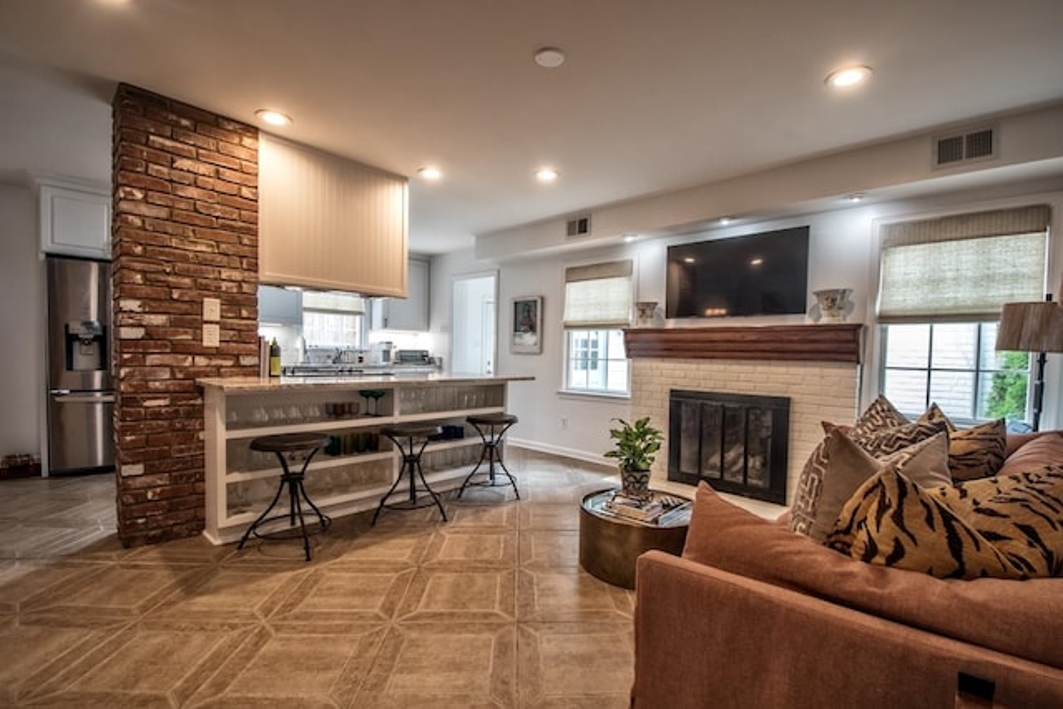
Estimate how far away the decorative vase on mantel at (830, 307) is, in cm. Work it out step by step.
Opposite edges: (815, 305), (853, 305)
True size ≈ 27.8 cm
Size in pixels = 853 − 815 = 38 px
Focal length ≈ 490 px
Distance from the camera = focal length × true size / size in pixels = 490 × 27.8 / 38 = 358.5 cm
